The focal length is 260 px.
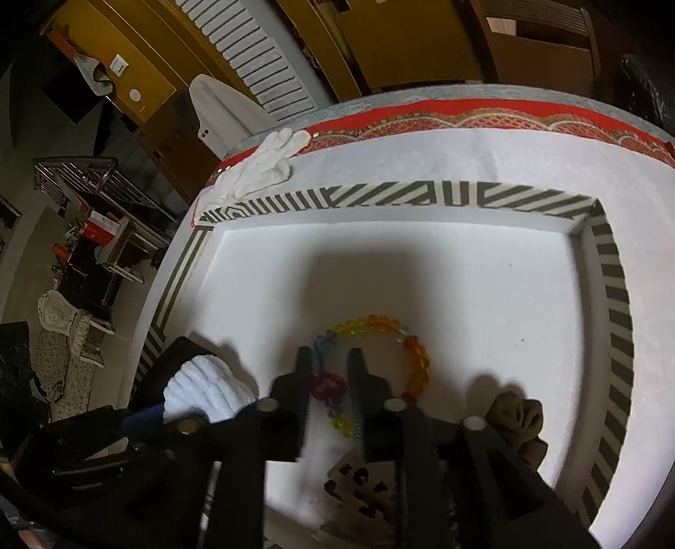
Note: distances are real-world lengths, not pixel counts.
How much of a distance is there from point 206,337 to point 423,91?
0.380m

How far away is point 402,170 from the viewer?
19.6 centimetres

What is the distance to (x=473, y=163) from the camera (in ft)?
0.550

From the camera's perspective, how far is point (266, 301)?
19.2 cm

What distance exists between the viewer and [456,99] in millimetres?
214

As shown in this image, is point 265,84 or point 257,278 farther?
point 265,84

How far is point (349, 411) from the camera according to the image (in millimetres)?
130

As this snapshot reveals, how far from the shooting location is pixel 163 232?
189.9 cm

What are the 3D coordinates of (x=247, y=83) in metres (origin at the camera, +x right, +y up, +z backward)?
(-0.277, 0.721, -0.665)

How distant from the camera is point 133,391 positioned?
177mm

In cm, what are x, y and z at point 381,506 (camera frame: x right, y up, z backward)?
(2.5, -10.1, -8.6)

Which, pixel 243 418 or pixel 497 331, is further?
pixel 497 331

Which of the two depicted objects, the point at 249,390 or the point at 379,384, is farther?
the point at 249,390

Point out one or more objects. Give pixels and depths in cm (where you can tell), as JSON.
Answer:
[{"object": "coloured bead bracelet", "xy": [417, 362]}, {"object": "brown scrunchie", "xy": [518, 418], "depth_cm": 7.5}]

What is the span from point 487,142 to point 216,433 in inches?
10.58

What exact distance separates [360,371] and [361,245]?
9.9 centimetres

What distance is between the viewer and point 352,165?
0.742 ft

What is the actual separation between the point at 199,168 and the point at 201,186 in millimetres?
78
